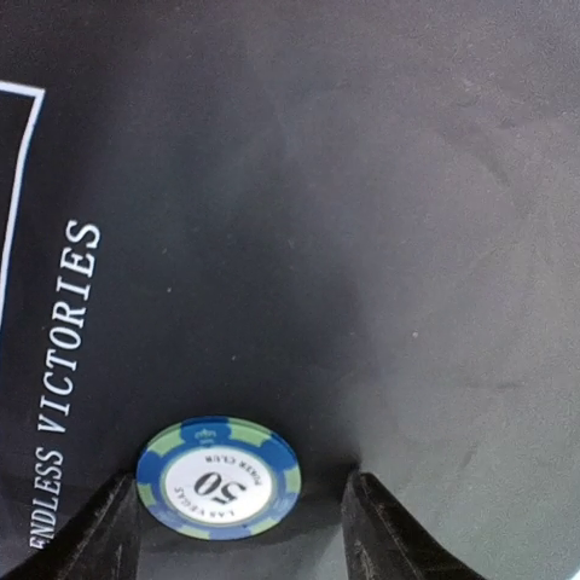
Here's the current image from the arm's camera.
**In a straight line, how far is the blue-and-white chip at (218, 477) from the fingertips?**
About 0.9 centimetres.

